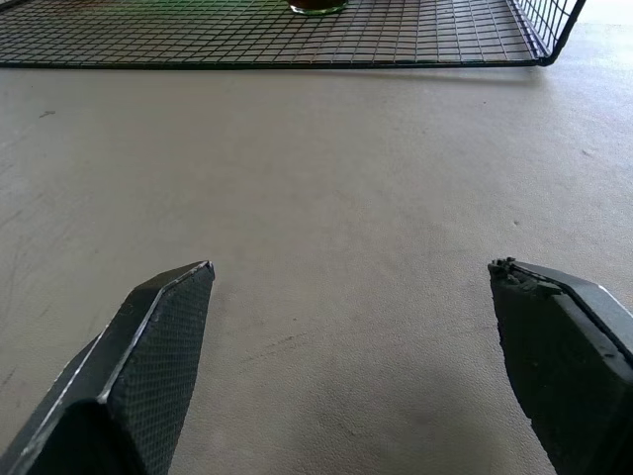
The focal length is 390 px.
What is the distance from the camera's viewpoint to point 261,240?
0.463 ft

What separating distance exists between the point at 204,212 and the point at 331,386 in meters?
0.087

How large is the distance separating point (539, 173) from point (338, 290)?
0.099 metres

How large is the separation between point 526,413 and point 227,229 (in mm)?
109

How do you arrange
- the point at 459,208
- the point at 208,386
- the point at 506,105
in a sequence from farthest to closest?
the point at 506,105 → the point at 459,208 → the point at 208,386

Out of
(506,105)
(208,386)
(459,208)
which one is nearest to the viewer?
(208,386)

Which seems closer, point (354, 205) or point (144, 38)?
point (354, 205)

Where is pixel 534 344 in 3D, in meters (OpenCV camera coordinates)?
(0.044, 0.022, 0.077)

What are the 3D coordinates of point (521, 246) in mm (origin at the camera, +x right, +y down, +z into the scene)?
(70, 3, 129)

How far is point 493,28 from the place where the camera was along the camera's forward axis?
0.271 meters

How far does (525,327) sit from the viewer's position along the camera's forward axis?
81 millimetres

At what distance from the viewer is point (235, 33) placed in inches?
12.12

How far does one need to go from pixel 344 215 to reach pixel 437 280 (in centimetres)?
4.3

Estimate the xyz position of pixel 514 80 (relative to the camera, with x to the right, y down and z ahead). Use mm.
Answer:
(113, -88, 216)

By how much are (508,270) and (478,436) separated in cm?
3.9

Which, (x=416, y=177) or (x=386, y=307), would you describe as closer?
(x=386, y=307)

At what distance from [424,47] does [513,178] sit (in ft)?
0.478

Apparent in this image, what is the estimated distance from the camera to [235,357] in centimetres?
11.0

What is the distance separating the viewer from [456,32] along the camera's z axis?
275 millimetres

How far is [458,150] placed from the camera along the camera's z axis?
17.2 centimetres

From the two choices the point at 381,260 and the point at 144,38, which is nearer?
the point at 381,260

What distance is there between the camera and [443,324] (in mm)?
112

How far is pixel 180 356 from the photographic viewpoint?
0.079 meters
